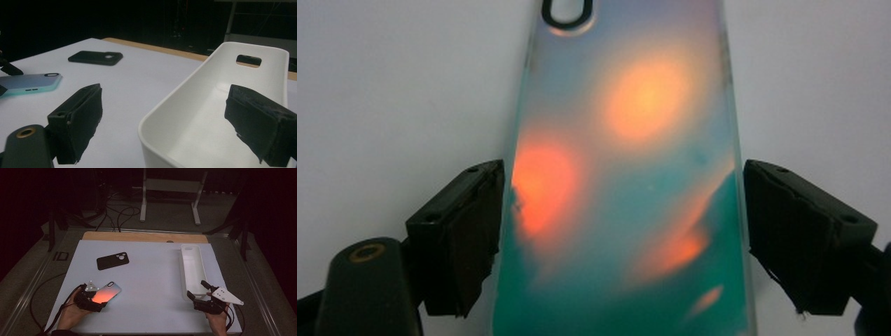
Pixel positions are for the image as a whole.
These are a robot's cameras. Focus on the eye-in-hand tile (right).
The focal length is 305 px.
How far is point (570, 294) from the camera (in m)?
0.083
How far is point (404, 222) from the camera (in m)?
0.107
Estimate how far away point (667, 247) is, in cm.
8.7
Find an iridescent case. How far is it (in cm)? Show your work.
Pixel: (626, 173)
Endpoints: (513, 168), (738, 168)
Span in the image = 738 − 513 = 225 px
Real span ≈ 7.0 cm
Distance from the camera = focal length × real span / span in the image = 305 × 7.0 / 225 = 9.5 cm
